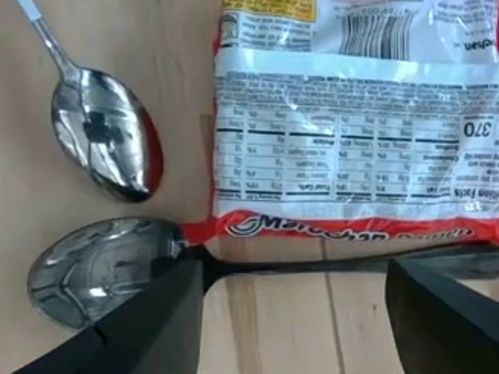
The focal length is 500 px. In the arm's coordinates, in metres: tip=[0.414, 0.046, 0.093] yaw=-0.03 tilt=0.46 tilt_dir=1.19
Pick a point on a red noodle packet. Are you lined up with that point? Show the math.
Red noodle packet: pixel (360, 101)
Where the gripper would land: (244, 265)
Gap right in the image ≈ 0.039 m
Gap up in the image ≈ 0.062 m
Image right, in the arm's axes = (cos(yaw), sin(yaw)) = (cos(-0.03), sin(-0.03)) = (1.000, -0.030)
Image up, in the arm's axes = (-sin(yaw), cos(yaw)) = (0.030, 1.000)
Move = gap right × image right + gap up × image up = 0.039 × (1.000, -0.030) + 0.062 × (0.030, 1.000) = (0.041, 0.061) m
Target = tip + move = (0.414, 0.046) + (0.041, 0.061) = (0.455, 0.107) m
Distance to move = √(0.041² + 0.061²) = 0.073 m
Lined up (within 0.02 m)? 0.073 ≥ 0.02, so no
